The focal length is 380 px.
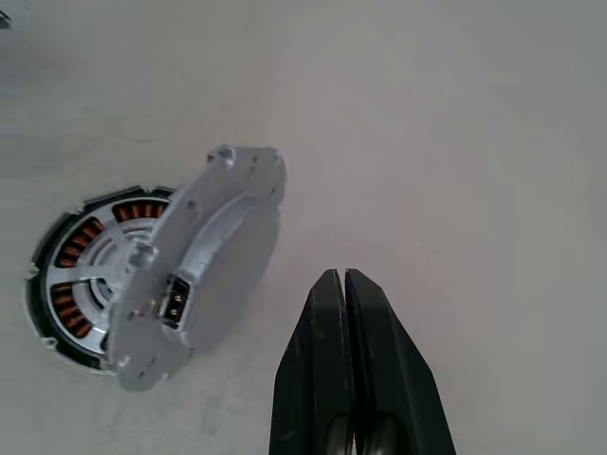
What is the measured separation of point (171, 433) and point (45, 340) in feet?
0.22

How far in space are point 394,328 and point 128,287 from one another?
69 millimetres

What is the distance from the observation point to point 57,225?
17.1 cm

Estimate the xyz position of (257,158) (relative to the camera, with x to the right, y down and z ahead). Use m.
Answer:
(-0.014, -0.024, 0.130)

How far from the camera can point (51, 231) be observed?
0.557ft

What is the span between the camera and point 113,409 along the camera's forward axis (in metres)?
0.16

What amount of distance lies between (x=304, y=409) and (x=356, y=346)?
0.053 ft

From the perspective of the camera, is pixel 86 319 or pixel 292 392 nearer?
pixel 292 392

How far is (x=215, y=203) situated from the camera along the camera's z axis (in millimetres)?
118

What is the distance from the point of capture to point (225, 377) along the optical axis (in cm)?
17.1

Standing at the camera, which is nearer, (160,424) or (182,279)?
(182,279)

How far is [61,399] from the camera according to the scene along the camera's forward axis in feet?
0.52

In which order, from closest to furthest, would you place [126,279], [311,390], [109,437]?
[311,390] < [126,279] < [109,437]

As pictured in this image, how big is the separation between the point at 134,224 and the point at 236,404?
97 mm

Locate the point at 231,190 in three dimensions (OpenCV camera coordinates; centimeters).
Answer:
(-2.2, -1.2, 12.4)

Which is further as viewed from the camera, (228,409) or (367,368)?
(228,409)

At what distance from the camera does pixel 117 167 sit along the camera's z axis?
0.22 metres

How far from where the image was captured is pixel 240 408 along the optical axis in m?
0.17

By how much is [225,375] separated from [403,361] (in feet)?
0.41

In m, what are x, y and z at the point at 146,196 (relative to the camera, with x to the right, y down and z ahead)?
(-0.076, -0.015, 0.187)

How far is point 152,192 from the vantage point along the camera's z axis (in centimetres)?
19.0

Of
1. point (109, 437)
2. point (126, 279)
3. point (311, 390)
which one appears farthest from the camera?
point (109, 437)
